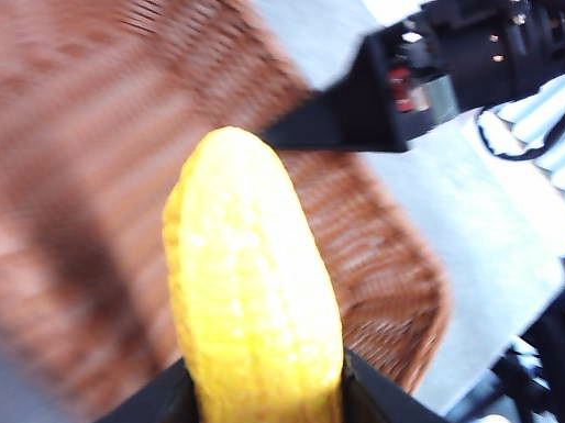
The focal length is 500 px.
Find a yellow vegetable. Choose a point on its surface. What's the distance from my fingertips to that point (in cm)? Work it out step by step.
Where the fingertips would meet: pixel (269, 365), depth: about 13.3 cm
Yellow vegetable: pixel (253, 297), depth: about 9.9 cm
Forward = object depth - fingertip depth = 9.9 - 13.3 = -3.4 cm
Right of the fingertips: about -0.3 cm
Down from the fingertips: about -2.0 cm
Straight-line distance = sqrt(forward^2 + right^2 + down^2) = sqrt((-3.4)^2 + (-0.3)^2 + (-2.0)^2) = 4.0 cm
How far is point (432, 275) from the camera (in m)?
0.340
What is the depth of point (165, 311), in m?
0.311
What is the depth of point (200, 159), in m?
0.101
